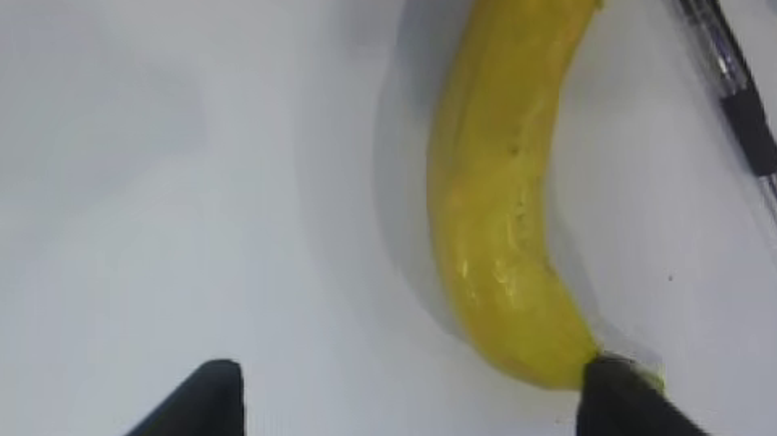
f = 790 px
The pen located at (x=726, y=68) is positioned to the gripper's right.
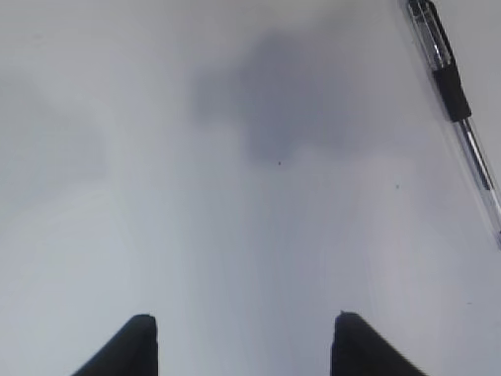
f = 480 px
The pen located at (x=428, y=27) is positioned to the gripper's right.
